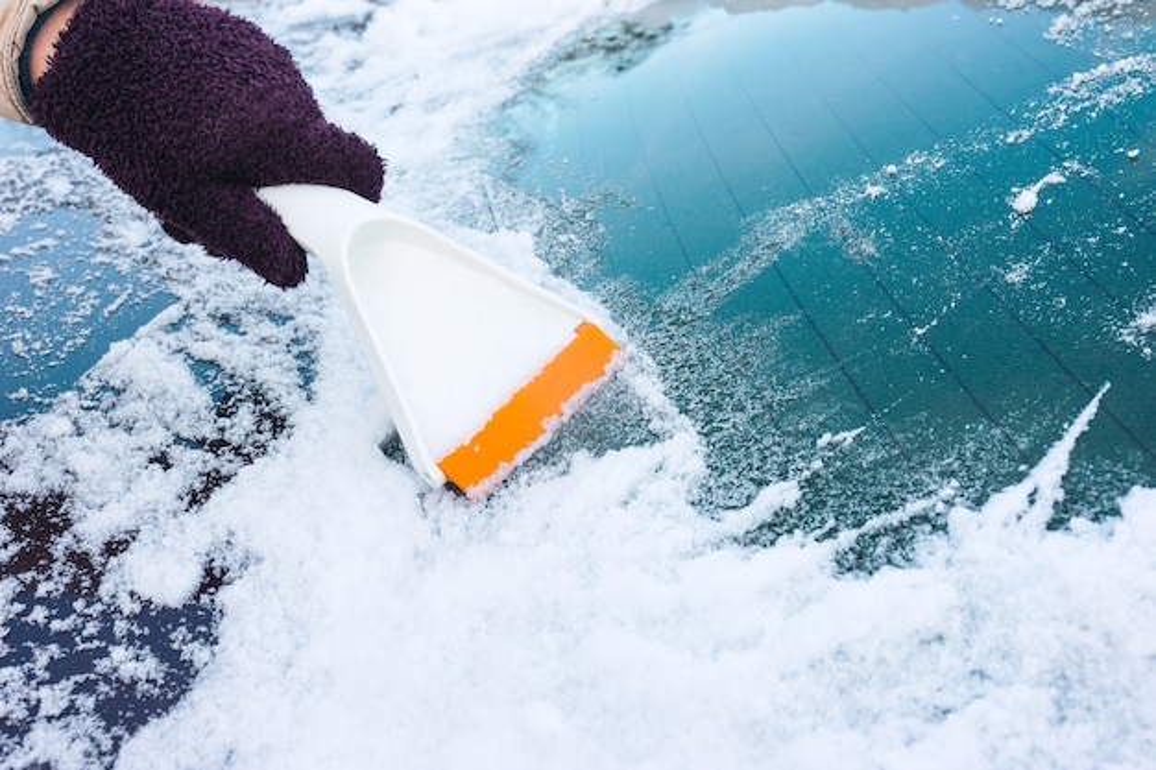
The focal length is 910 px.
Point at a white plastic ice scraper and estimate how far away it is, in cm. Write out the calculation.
Position in the image: (447, 336)
Endpoints: (289, 185), (547, 433)
Span in the image = √((547 − 289)² + (433 − 185)²) = 358 px
Actual span ≈ 15.8 cm
Distance from the camera = focal length × actual span ÷ span in the image = 910 × 15.8 ÷ 358 = 40.2 cm
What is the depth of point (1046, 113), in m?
0.454
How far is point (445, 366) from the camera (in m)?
0.402
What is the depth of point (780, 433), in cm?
37.5
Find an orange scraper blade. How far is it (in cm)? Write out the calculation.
Position in the image: (530, 412)
Endpoints: (457, 486), (608, 336)
Span in the image = √((608 − 457)² + (486 − 336)²) = 213 px
Actual span ≈ 9.3 cm
Distance from the camera = focal length × actual span ÷ span in the image = 910 × 9.3 ÷ 213 = 39.7 cm
